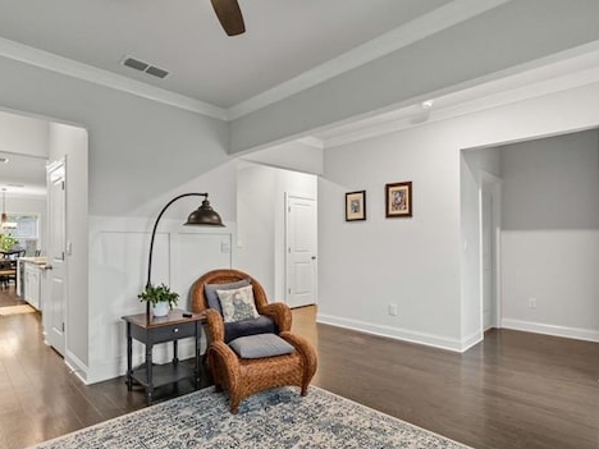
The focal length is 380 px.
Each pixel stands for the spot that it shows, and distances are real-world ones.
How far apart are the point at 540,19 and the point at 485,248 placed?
3.60 m

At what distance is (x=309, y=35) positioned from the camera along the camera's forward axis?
2706 millimetres

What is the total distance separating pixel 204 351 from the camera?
3.75 m

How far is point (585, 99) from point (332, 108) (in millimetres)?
2270

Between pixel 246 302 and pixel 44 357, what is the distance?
7.43 feet

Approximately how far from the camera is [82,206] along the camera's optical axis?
3244mm

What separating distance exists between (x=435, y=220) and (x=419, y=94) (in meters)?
2.03

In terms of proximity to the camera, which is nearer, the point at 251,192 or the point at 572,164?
the point at 572,164

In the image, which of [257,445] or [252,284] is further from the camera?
[252,284]

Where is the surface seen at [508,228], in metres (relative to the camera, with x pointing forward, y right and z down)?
(5.19, 2.83, 0.06)

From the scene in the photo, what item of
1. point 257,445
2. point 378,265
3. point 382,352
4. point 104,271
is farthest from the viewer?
point 378,265

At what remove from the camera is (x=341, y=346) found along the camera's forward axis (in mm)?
4242

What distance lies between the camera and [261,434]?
90.1 inches

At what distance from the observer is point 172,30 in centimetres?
263

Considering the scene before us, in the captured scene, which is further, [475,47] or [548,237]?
[548,237]

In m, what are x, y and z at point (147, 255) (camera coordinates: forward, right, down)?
(3.46, -1.41, 0.29)

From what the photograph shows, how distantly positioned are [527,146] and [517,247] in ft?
4.35

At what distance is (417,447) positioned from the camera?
218cm

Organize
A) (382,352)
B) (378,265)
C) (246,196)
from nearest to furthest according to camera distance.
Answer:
(382,352), (378,265), (246,196)

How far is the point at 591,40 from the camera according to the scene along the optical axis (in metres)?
1.95

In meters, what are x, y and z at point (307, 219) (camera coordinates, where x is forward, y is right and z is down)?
(6.96, 0.15, -0.09)

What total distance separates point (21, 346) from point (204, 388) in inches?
102

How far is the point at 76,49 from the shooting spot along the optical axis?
9.32 feet
